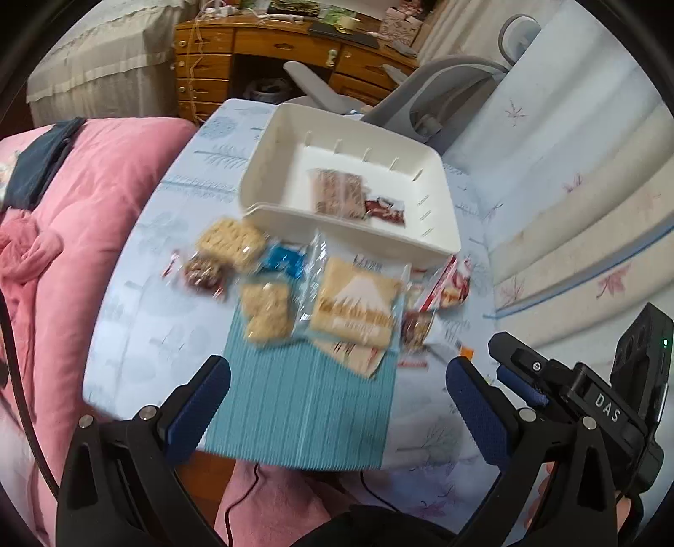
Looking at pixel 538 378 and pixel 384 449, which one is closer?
pixel 538 378

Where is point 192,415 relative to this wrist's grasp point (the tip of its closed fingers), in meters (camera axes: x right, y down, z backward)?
(-0.049, 0.011, 0.059)

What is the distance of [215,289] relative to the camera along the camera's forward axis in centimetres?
30.6

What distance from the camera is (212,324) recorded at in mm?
302

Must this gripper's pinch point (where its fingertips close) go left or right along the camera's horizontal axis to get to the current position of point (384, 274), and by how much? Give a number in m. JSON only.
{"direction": "right", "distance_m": 0.066}

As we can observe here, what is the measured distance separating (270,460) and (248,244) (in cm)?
27.3

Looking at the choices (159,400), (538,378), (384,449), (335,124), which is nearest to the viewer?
(538,378)

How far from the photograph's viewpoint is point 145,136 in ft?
1.659

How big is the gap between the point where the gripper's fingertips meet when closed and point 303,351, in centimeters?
20.5

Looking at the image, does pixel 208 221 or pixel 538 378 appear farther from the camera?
pixel 208 221

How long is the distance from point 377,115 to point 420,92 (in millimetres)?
146

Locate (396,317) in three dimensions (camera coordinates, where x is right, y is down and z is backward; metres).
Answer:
(0.082, 0.044, -0.341)

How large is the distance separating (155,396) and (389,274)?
0.350 metres

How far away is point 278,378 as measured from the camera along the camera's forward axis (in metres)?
0.303

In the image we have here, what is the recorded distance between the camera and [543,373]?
106 millimetres

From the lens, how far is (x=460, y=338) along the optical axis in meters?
0.404

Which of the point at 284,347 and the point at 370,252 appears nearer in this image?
the point at 284,347

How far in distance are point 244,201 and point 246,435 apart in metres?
0.296

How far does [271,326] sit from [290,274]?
0.080 meters

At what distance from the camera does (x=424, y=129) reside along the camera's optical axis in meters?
0.667

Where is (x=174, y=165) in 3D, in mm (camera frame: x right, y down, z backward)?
(-292, -218, -367)

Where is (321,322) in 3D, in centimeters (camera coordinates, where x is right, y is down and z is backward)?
(-1.6, 4.4, -30.5)

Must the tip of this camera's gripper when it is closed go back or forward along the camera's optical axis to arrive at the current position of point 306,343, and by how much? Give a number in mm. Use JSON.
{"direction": "forward", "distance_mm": 200}

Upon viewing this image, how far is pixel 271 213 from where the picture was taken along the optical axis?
29.7 centimetres

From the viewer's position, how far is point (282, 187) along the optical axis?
405 millimetres

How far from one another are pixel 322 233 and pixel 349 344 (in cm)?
14.5

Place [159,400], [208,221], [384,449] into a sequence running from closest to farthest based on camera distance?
[159,400] → [384,449] → [208,221]
